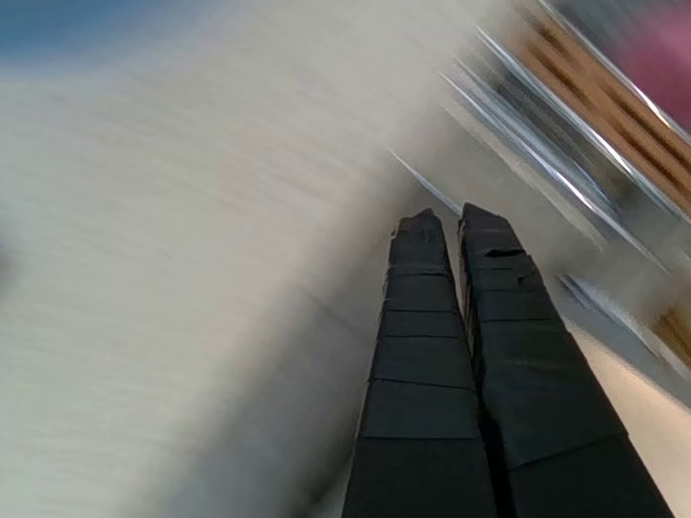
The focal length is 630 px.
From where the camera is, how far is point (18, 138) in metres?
0.265

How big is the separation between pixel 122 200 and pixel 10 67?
0.065m

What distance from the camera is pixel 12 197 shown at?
0.270 m

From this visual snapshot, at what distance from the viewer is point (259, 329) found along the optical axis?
10.63 inches

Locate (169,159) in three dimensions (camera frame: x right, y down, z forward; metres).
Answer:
(-0.071, -0.040, 0.263)

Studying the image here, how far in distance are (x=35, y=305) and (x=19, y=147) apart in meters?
0.066

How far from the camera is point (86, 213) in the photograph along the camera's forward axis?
10.60 inches

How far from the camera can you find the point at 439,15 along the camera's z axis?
0.252m

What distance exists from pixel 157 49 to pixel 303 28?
5.9 centimetres

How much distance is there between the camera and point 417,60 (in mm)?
254

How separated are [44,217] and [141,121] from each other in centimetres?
5.8

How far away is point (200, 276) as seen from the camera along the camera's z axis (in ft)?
0.880

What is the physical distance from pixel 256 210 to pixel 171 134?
0.150 ft

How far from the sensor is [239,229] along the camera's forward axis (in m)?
0.265

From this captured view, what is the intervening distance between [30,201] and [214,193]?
2.98 inches

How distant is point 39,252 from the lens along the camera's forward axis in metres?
0.273

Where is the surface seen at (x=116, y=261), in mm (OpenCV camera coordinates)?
(-95, 1, 272)

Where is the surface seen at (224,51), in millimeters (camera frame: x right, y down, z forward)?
(-48, -83, 257)
